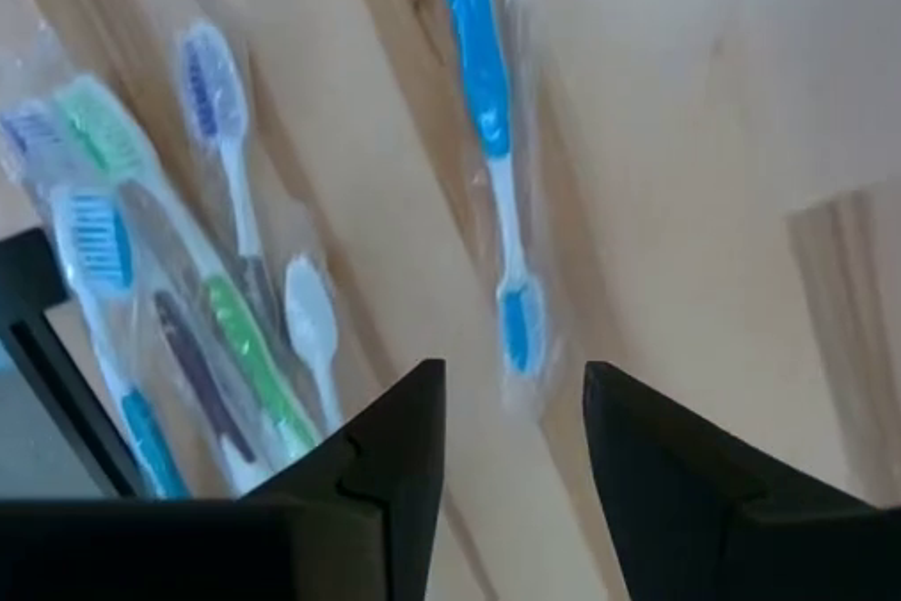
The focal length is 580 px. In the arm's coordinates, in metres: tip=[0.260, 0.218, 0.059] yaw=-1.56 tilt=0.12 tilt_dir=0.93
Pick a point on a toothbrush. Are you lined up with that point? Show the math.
Toothbrush: at (521, 306)
Going straight down, the gripper lands at: (515, 281)
Gap right in the image ≈ 0.002 m
Gap up in the image ≈ -0.008 m
Image right, in the arm's axes = (cos(yaw), sin(yaw)) = (cos(-1.56), sin(-1.56)) = (0.011, -1.000)
Image up, in the arm's axes = (-sin(yaw), cos(yaw)) = (1.000, 0.011)
Move = gap right · image right + gap up · image up = 0.002 · (0.011, -1.000) + (-0.008) · (1.000, 0.011) = (-0.008, -0.002) m
Goal = tip + move = (0.260, 0.218) + (-0.008, -0.002) = (0.252, 0.216) m
Length of the move = √((-0.008)² + (-0.002)²) = 0.008 m
Lined up (within 0.02 m)? 0.008 < 0.02, so yes
